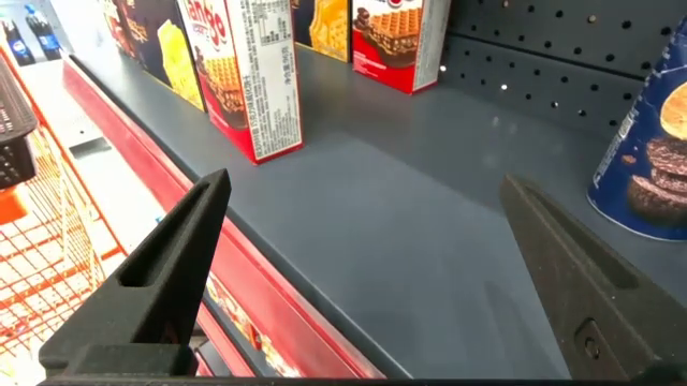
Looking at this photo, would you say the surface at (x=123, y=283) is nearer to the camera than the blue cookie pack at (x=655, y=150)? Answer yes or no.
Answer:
Yes.
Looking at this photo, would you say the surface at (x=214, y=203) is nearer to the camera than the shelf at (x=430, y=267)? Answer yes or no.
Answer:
Yes.
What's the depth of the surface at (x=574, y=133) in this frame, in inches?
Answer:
Around 13.7 in.
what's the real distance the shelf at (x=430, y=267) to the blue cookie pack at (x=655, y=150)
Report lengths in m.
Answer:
approx 0.166 m
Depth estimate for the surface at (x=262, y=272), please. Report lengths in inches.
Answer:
That's 9.2 in.
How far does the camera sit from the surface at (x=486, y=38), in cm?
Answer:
Around 38.3 cm.
